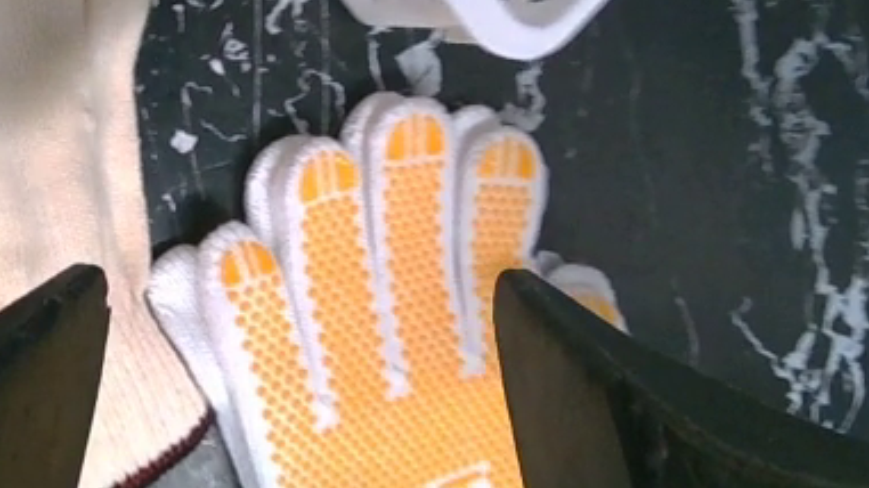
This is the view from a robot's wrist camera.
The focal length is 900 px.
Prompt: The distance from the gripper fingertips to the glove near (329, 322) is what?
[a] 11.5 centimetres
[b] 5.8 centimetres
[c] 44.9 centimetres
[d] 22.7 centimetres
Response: a

